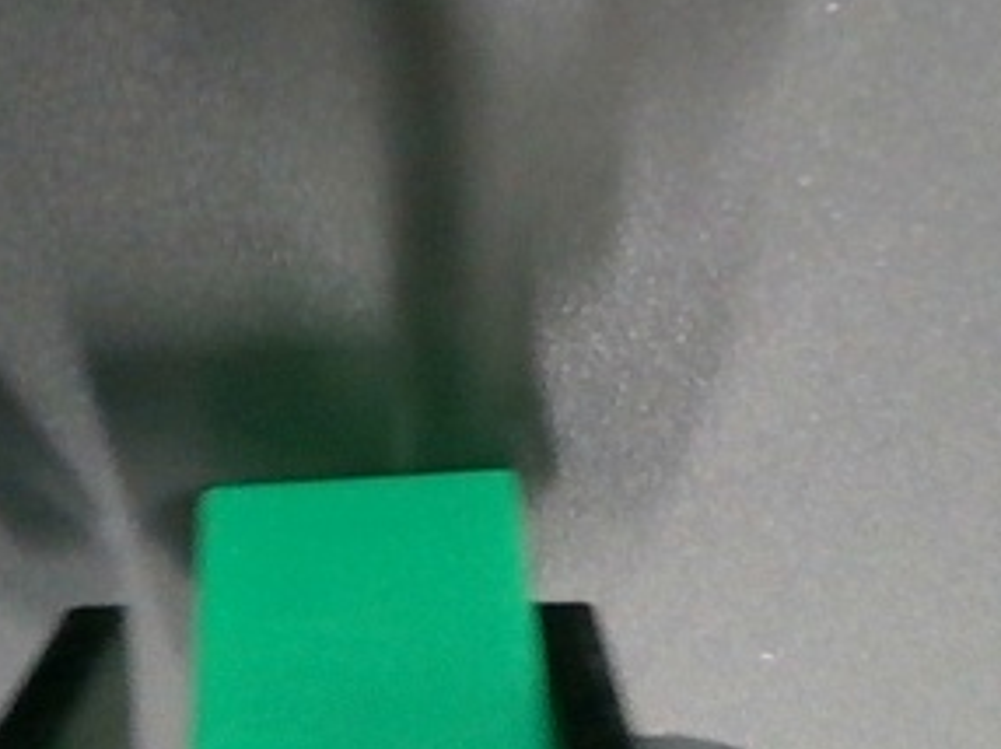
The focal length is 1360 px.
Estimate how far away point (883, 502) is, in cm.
15.8
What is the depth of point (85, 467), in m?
0.144
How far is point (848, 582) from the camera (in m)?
0.171
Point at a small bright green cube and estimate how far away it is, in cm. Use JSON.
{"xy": [372, 687], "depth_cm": 13.2}
